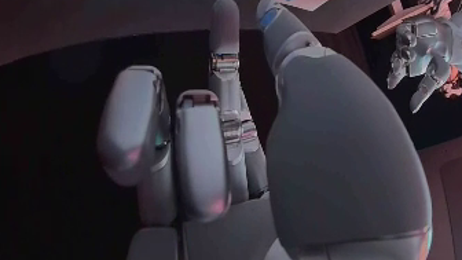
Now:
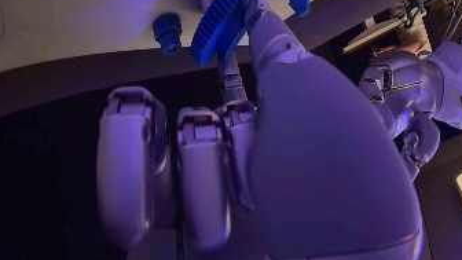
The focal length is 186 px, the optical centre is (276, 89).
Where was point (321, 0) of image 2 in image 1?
out of view
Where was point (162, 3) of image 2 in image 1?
out of view
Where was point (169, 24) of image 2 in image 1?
out of view
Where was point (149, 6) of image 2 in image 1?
out of view
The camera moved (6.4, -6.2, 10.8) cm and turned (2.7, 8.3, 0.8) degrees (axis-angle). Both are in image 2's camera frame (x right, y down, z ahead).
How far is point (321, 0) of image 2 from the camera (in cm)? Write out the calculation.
In image 1: out of view, so can't triangulate
Depth ≈ 24.8 cm
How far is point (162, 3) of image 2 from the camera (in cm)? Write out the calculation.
In image 1: out of view, so can't triangulate
Depth ≈ 10.8 cm
